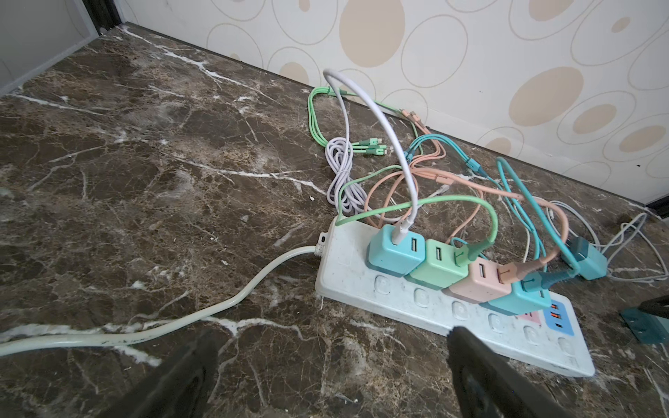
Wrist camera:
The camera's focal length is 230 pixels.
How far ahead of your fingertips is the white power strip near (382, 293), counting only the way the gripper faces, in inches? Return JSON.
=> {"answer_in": 4.1}
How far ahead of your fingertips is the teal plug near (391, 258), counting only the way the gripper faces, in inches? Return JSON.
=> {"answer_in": 4.1}
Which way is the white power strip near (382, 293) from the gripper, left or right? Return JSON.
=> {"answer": "right"}
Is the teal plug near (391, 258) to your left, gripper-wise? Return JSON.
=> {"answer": false}
